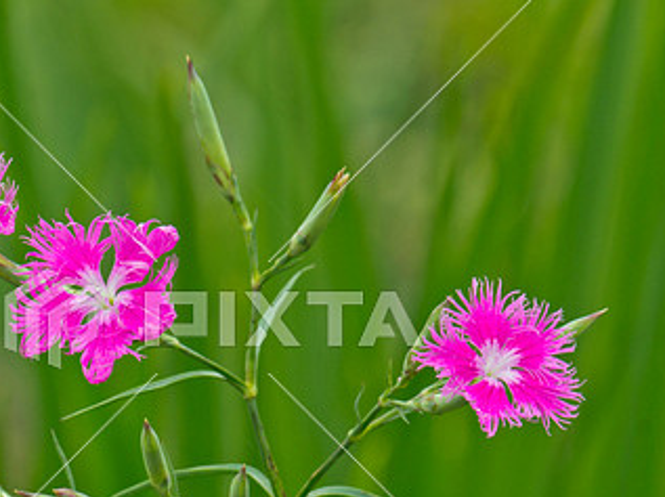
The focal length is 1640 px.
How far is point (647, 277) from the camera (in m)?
0.533
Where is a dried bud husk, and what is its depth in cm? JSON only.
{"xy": [210, 133], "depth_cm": 36.5}
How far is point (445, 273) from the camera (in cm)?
51.2
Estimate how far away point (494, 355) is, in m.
0.370
